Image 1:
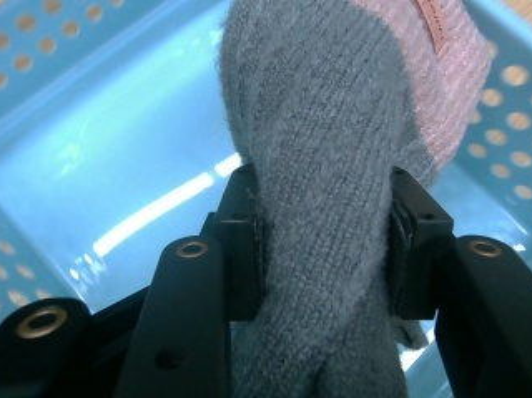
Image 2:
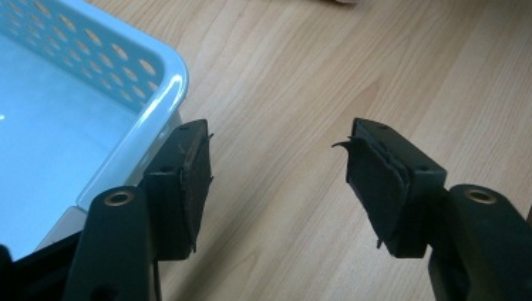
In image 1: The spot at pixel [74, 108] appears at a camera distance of 0.211 m.
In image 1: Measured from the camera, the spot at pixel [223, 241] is 0.083 m away.
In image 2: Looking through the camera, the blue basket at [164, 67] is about 0.118 m away.
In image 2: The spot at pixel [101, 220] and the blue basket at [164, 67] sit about 0.071 m from each other.
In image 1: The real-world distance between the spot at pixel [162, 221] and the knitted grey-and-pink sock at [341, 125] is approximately 0.133 m.
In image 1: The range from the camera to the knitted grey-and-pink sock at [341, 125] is 0.085 m.
